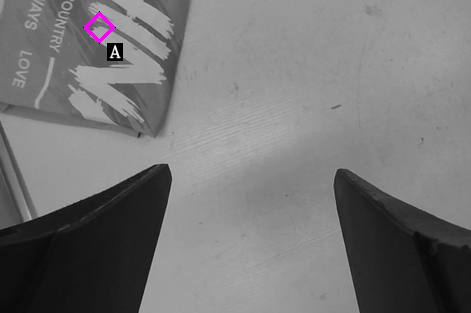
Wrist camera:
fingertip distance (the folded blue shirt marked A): 33.6 centimeters
